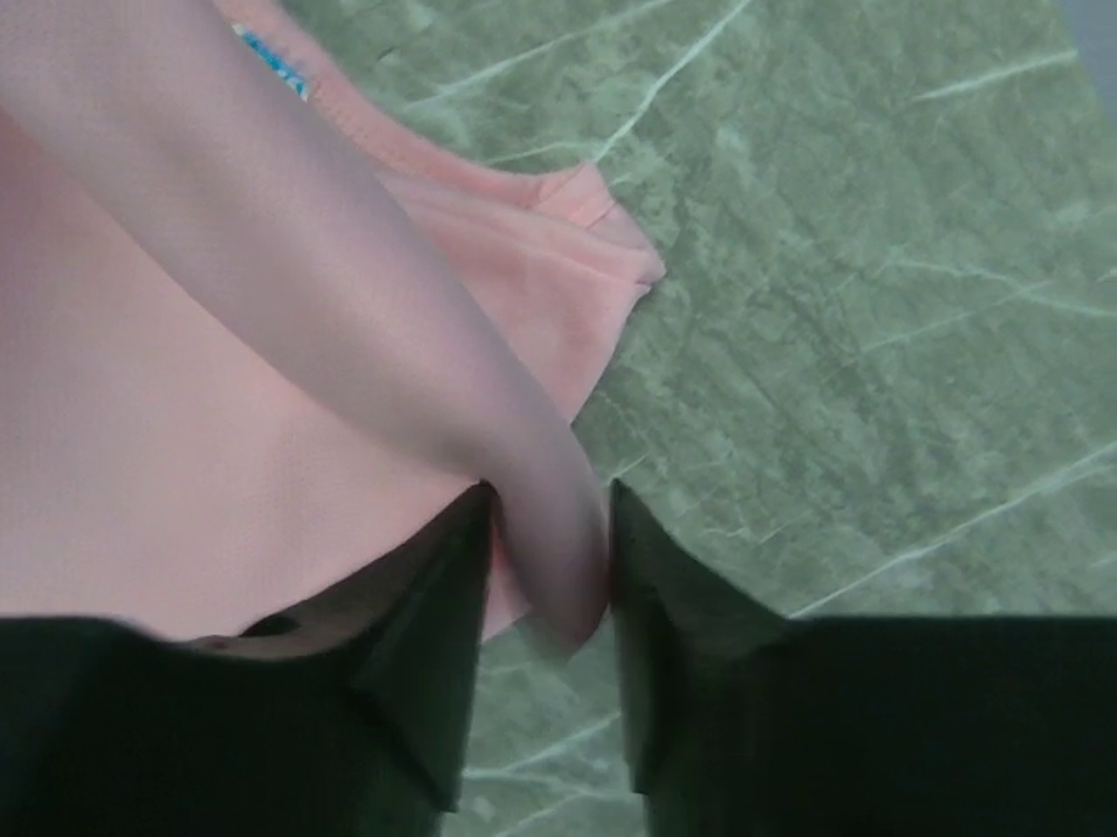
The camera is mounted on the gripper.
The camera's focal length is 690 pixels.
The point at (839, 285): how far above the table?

0.0 cm

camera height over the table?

20.3 cm

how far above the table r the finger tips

6.0 cm

